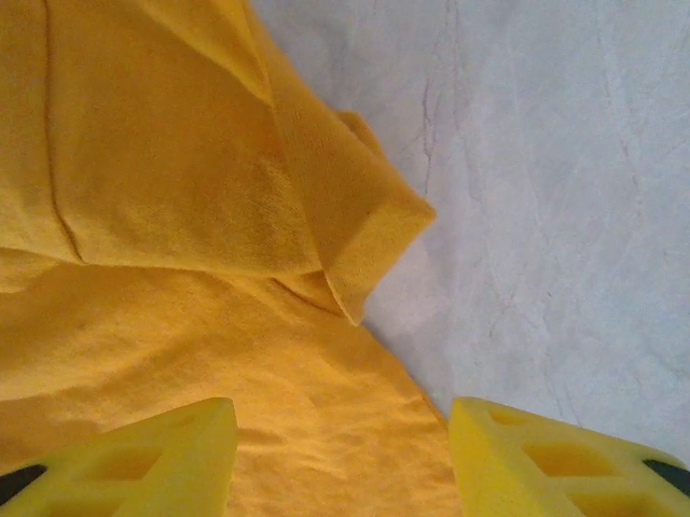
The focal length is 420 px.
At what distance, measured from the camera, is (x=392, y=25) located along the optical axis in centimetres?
12.4

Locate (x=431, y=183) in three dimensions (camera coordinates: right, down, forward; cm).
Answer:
(3.2, -2.7, 14.7)

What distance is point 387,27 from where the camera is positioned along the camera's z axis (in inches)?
4.89

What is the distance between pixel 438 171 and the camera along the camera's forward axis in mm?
146

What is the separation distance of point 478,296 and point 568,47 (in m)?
0.094

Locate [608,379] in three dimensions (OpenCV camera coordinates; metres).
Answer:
(0.136, 0.061, 0.212)

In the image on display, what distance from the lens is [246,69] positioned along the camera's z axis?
4.62 inches

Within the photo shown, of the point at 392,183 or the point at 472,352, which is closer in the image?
the point at 392,183

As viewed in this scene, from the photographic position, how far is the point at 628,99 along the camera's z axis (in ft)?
0.495

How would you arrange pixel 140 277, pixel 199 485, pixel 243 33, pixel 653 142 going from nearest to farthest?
pixel 199 485
pixel 243 33
pixel 140 277
pixel 653 142

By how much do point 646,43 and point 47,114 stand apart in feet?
0.621

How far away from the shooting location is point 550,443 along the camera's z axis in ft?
0.230

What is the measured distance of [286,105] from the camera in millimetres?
114

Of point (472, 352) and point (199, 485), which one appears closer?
point (199, 485)

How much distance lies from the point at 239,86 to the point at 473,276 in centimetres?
10.9

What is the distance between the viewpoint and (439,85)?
134 mm

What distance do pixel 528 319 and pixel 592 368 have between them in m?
0.055
